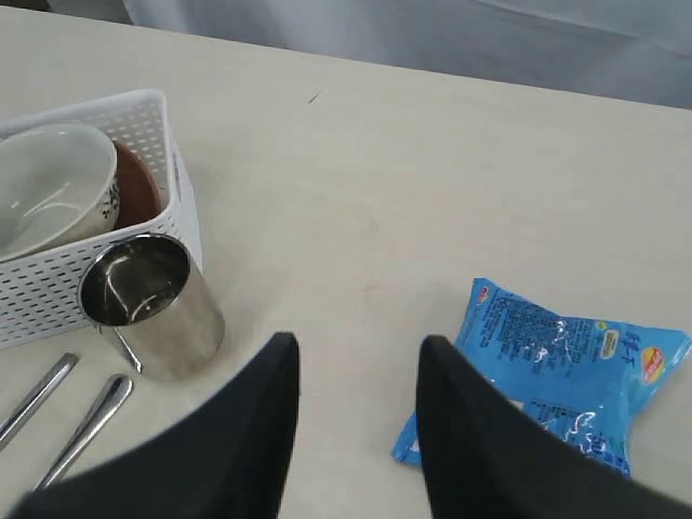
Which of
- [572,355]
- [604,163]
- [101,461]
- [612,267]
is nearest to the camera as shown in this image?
[572,355]

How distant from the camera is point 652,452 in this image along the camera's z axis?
0.297 meters

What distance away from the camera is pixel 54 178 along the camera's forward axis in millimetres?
408

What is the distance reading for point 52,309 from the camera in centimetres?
34.7

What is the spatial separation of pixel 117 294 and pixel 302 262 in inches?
5.17

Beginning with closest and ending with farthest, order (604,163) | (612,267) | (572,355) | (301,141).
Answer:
(572,355) < (612,267) < (604,163) < (301,141)

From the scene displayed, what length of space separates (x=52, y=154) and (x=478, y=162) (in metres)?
0.332

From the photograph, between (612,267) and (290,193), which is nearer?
(612,267)

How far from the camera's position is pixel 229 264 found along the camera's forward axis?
0.411 metres

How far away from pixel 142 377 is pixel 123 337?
0.060 m

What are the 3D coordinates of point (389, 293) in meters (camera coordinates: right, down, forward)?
(0.032, 0.040, 0.380)

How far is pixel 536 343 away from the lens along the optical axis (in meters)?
0.312

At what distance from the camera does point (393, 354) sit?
0.350m

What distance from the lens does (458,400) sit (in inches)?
3.43

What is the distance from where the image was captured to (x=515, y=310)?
1.086ft

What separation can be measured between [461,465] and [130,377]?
0.329m

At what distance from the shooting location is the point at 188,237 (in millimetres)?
369

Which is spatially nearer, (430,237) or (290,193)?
(430,237)

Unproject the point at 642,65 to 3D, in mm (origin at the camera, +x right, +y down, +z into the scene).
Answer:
(409, -236, 739)

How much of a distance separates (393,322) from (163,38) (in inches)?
18.22

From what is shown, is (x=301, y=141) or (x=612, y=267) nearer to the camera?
(x=612, y=267)

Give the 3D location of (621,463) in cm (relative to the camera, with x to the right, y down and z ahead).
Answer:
(13.3, 10.9, 26.0)

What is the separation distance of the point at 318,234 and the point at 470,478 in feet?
1.146
